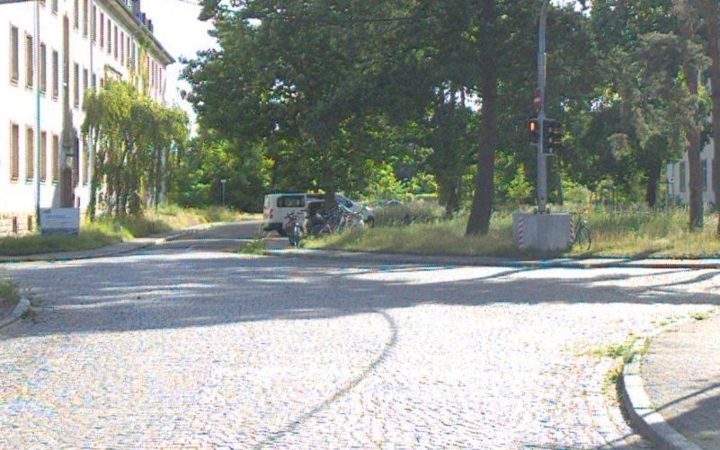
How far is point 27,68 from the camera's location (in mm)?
56431

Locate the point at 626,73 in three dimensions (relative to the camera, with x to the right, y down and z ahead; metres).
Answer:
(7.54, -4.11, 41.08)

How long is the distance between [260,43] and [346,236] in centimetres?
1324

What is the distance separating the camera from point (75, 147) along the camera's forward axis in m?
69.4

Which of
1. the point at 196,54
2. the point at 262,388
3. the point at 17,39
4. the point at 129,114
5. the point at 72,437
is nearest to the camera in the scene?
the point at 72,437

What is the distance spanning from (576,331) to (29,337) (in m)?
6.48

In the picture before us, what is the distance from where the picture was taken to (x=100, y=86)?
76.8 metres

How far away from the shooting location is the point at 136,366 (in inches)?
543

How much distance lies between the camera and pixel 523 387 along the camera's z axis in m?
12.4

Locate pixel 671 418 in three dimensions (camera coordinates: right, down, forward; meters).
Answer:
(2.16, 1.28, 10.10)

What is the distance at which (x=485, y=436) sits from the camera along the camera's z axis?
9692 mm

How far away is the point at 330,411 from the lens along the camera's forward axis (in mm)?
10576

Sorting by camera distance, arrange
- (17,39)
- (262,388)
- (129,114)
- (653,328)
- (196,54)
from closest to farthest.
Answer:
(262,388), (653,328), (17,39), (196,54), (129,114)

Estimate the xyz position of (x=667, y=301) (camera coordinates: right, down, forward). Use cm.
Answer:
(477, 113, 2256)

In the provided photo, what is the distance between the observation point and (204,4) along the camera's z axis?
57.9 m

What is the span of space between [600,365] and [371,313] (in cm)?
587

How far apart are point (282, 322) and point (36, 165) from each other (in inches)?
1668

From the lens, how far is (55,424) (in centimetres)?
1012

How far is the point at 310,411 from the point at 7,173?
1731 inches

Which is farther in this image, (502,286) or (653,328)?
(502,286)

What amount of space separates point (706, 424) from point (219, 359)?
18.9 feet

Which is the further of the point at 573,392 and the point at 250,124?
the point at 250,124

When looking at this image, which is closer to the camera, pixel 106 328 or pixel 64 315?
pixel 106 328
